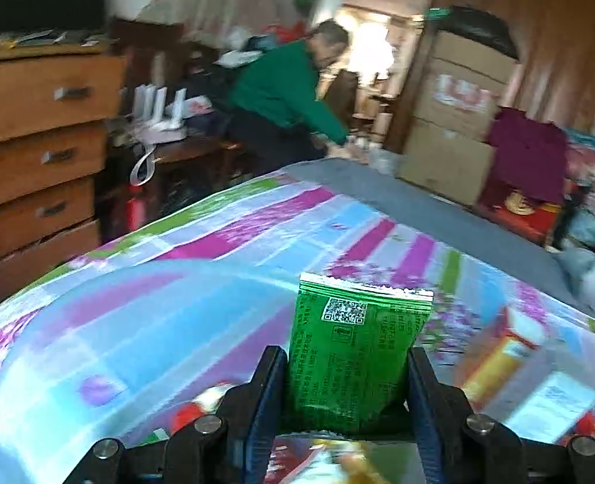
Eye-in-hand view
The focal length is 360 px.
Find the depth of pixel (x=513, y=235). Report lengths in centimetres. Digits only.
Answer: 119.6
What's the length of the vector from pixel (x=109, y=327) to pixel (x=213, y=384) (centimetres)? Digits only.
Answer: 14.5
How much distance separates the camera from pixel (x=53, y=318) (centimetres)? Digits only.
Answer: 35.4
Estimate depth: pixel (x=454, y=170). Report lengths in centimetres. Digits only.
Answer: 161.2
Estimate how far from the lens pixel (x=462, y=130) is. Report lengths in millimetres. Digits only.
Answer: 1600
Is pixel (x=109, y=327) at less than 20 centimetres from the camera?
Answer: No
